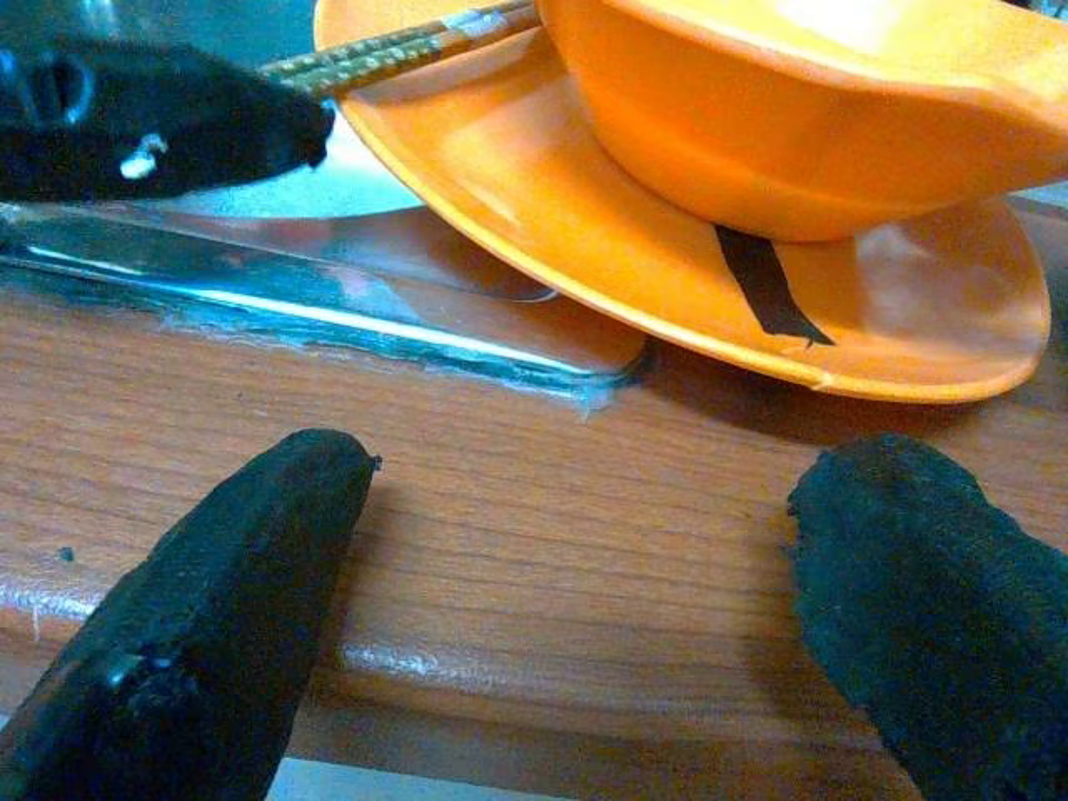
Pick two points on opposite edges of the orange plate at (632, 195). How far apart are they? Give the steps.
Physical size ≈ 17.3 cm
Edge pixels: (356, 93), (1042, 347)
Size in the image = √((1042 − 356)² + (347 − 93)²) = 732 px
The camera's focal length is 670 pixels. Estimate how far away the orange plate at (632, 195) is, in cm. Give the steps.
Distance from the camera = focal length × physical size / size in the image = 670 × 17.3 / 732 = 15.8 cm
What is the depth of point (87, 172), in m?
0.11
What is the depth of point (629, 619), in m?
0.11
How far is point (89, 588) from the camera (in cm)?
9.7
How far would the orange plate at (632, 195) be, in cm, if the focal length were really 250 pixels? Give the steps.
Distance from the camera = focal length × physical size / size in the image = 250 × 17.3 / 732 = 5.9 cm
